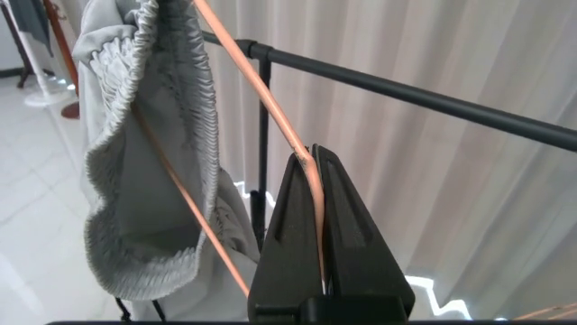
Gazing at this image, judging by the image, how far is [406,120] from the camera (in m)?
1.12

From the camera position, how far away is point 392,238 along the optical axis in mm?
1393

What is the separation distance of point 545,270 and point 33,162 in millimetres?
2873

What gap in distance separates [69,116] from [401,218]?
277.5cm

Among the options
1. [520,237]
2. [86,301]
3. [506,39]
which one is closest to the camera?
[506,39]

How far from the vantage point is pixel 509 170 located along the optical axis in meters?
0.98

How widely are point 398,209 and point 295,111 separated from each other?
66.4 centimetres

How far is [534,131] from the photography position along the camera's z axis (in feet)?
1.31

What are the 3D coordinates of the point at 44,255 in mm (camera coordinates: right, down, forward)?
(-1197, 456, 1412)

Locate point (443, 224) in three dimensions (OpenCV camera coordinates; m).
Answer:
(0.652, 0.259, 1.212)

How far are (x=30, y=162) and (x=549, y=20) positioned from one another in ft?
9.14

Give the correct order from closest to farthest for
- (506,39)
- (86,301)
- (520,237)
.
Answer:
(506,39), (520,237), (86,301)

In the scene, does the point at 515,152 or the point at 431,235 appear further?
the point at 431,235

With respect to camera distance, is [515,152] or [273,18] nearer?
[515,152]

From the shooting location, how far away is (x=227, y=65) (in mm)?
1519

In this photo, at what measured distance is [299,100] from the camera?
53.98 inches

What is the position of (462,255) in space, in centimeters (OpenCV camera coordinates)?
(73.0, 39.1, 120.8)

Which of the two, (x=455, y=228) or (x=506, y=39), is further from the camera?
(x=455, y=228)

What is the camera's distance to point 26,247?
1433 mm

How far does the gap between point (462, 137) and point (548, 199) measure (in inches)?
12.99

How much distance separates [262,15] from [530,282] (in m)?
1.53

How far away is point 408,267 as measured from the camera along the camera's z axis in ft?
4.55

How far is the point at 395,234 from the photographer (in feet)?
4.53
